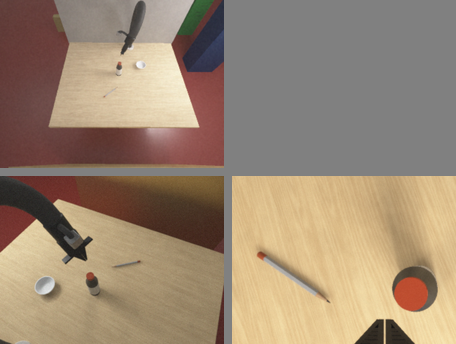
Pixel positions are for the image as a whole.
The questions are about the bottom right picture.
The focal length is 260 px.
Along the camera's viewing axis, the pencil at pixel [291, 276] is 42.8 cm out.
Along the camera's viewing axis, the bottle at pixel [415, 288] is 22.7 cm out.
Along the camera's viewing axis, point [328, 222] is 41.9 cm out.
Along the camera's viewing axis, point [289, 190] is 44.3 cm out.
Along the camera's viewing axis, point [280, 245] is 44.7 cm out.
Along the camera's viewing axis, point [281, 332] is 44.4 cm out.
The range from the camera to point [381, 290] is 38.9 cm.
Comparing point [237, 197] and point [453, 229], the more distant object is point [237, 197].
